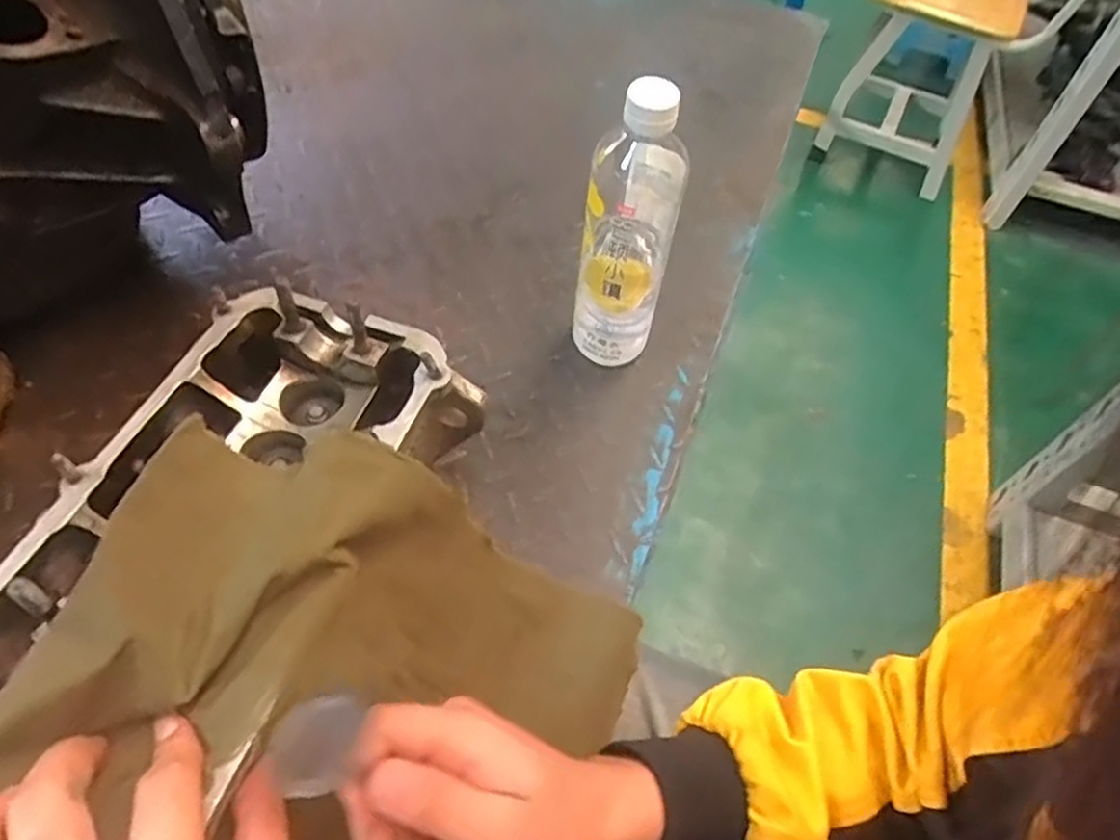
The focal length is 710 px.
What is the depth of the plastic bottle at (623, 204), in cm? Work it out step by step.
Opposite edges: (658, 76), (599, 365)
Actual span ≈ 20.5 cm
Apparent span = √((658 - 599)² + (365 - 76)²) = 295 px
Distance = focal length · actual span / apparent span = 710 · 20.5 / 295 = 49.3 cm
